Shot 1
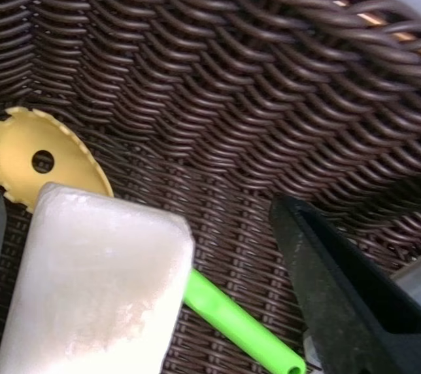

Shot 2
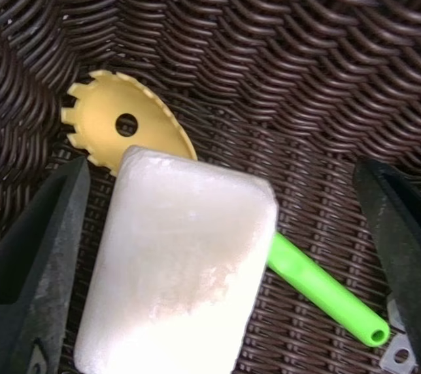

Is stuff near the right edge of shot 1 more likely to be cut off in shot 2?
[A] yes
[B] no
A
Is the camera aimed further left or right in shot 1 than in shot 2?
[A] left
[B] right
B
